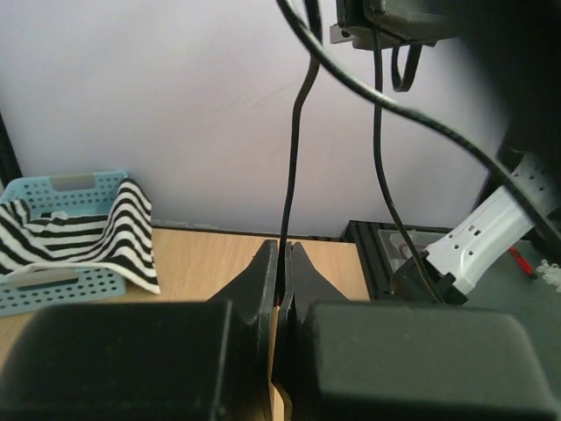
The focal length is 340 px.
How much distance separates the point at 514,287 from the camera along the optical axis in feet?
2.123

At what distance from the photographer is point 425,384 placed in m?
0.029

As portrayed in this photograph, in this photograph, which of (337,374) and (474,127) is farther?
(474,127)

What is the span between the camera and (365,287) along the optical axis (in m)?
0.619

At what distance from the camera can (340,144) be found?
69.0cm

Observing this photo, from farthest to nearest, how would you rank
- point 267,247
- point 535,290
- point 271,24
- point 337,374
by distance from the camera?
point 535,290 → point 271,24 → point 267,247 → point 337,374

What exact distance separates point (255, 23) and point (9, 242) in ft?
1.766

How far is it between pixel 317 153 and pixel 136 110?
0.362m

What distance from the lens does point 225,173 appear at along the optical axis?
0.723 m

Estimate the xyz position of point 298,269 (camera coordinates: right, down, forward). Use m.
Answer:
(0.005, 0.018, 0.106)

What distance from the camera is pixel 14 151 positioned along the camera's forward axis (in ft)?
2.267

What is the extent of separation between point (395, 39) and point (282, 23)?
1.577 ft

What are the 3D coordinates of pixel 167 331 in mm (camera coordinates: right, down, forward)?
(-11, 11, 33)

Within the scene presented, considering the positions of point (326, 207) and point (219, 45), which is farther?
point (326, 207)

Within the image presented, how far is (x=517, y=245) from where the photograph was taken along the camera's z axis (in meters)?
0.760

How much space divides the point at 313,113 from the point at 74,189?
0.509 metres

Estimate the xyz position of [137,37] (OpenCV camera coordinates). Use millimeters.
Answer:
(-246, -297, 582)

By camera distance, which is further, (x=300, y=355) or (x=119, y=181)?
(x=119, y=181)

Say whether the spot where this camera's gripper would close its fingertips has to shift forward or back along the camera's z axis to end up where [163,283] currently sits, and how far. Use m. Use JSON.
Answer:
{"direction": "forward", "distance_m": 0.433}

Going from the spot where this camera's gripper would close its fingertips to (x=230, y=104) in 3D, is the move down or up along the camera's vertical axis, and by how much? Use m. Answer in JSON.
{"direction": "up", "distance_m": 0.218}

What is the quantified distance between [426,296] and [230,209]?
0.466m

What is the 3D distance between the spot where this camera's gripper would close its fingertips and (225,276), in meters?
0.480

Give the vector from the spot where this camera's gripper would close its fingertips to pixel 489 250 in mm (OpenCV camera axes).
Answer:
(267, 31, 274)

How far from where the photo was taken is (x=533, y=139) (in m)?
0.687

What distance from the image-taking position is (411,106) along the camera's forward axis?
648mm

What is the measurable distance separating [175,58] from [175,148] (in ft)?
0.565

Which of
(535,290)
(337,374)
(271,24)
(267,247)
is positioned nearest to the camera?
(337,374)
